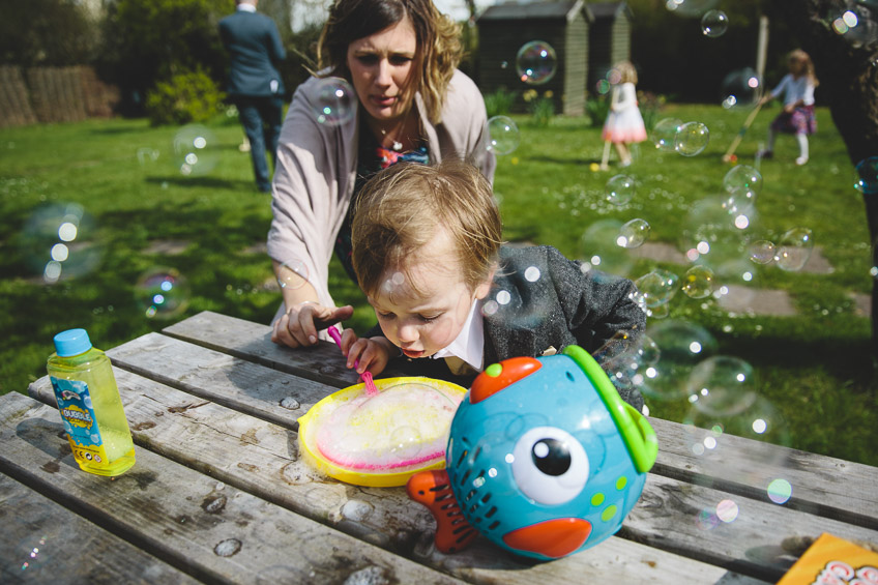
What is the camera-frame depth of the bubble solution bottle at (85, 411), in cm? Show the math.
Edge pixels: (68, 329), (111, 477)
Real size across the line of sight ≈ 31.1 cm
Size in the image = √((111 − 68)² + (477 − 329)²) = 154 px
Focal length ≈ 590 px
Depth = focal length × real size / size in the image = 590 × 31.1 / 154 = 119.1 cm
